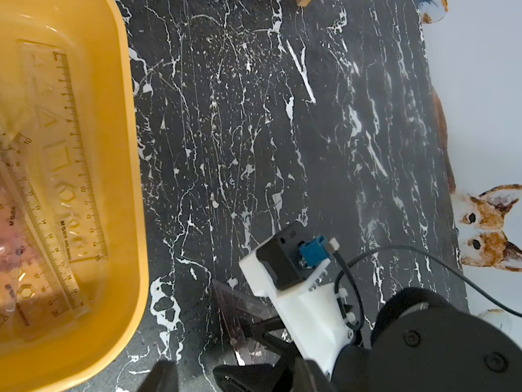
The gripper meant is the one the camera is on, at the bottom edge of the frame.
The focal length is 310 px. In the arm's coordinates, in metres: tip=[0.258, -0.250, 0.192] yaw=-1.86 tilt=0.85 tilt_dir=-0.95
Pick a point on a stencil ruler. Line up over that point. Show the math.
Stencil ruler: at (63, 160)
Going straight down, the gripper lands at: (126, 315)
Offset right in the image ≈ -0.036 m
Offset up in the image ≈ 0.099 m
Image right, in the arm's axes = (cos(yaw), sin(yaw)) = (cos(-1.86), sin(-1.86)) = (-0.285, -0.958)
Image up, in the arm's axes = (-sin(yaw), cos(yaw)) = (0.958, -0.285)
Move = offset right × image right + offset up × image up = -0.036 × (-0.285, -0.958) + 0.099 × (0.958, -0.285) = (0.105, 0.006) m
Goal = tip + move = (0.258, -0.250) + (0.105, 0.006) = (0.363, -0.244) m
Distance to move = √(0.105² + 0.006²) = 0.105 m
Lined up to begin with (within 0.02 m)? 0.105 ≥ 0.02, so no
